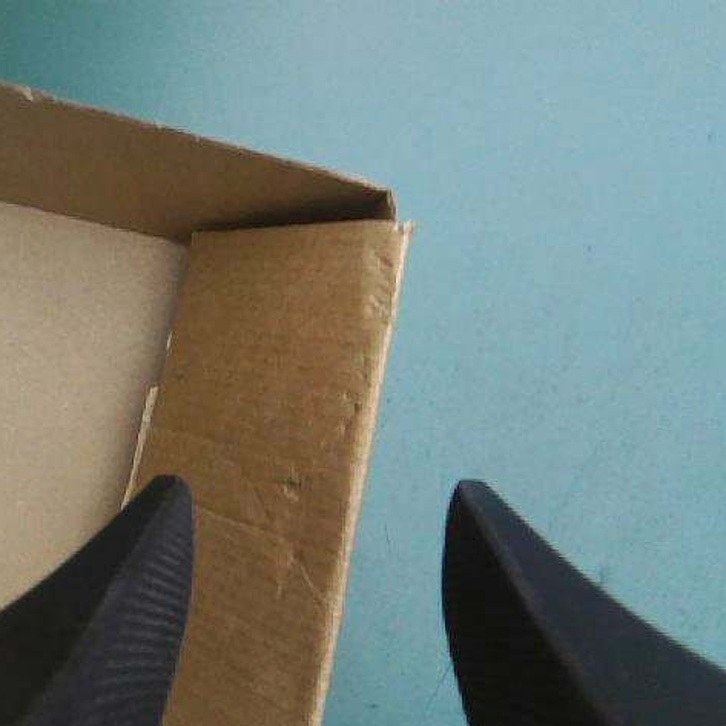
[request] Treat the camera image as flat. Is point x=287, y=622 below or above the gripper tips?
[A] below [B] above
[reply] A
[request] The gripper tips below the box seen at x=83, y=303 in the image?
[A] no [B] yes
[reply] B
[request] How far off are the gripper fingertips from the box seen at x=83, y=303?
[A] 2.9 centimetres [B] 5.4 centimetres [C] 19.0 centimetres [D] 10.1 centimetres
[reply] C
